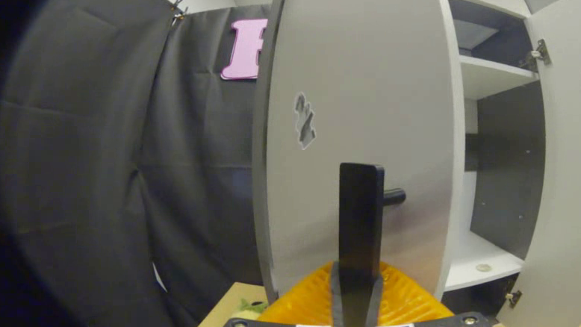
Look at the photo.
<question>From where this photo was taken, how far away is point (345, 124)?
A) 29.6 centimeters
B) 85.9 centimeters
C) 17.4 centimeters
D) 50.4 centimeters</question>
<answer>C) 17.4 centimeters</answer>
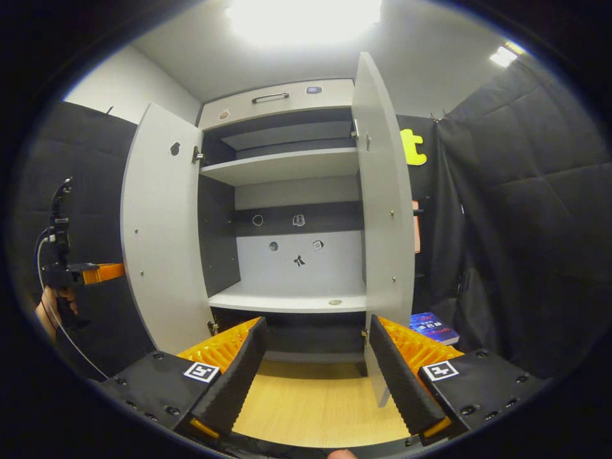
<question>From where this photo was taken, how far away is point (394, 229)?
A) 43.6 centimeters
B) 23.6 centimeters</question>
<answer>B) 23.6 centimeters</answer>
